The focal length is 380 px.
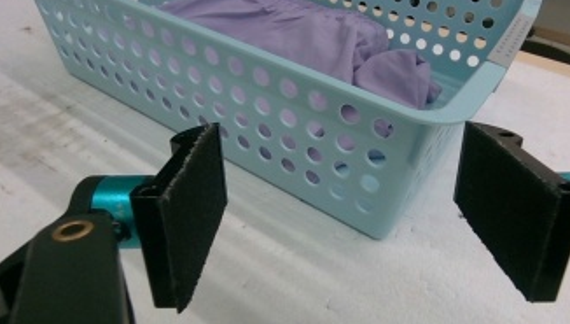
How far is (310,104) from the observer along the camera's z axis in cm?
16.2

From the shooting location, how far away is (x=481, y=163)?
3.68 inches

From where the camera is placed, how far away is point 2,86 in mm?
282

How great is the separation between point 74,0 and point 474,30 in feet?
0.901

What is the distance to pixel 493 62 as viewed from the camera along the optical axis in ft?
0.544

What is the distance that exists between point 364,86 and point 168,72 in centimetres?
12.3

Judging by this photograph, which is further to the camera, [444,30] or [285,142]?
[444,30]

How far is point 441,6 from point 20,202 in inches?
12.20

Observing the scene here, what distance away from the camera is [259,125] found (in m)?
0.192

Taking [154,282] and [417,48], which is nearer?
[154,282]

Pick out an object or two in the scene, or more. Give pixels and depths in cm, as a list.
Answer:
- cloth (308, 39): 28.0 cm
- basket (291, 125): 17.7 cm

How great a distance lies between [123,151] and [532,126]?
284mm

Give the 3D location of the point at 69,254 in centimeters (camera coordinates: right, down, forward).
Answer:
(-3.5, 1.5, 6.4)

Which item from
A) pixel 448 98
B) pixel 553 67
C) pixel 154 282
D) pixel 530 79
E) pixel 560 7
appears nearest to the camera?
pixel 154 282

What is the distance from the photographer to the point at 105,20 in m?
0.220

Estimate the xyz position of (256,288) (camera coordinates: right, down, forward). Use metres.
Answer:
(-0.013, 0.056, 0.169)

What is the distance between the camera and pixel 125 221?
0.267 feet

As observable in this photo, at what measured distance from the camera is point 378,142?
0.152 m
